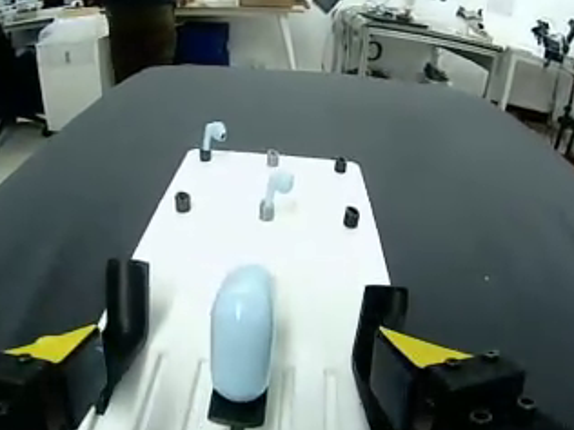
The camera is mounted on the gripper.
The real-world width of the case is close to 0.022 m.
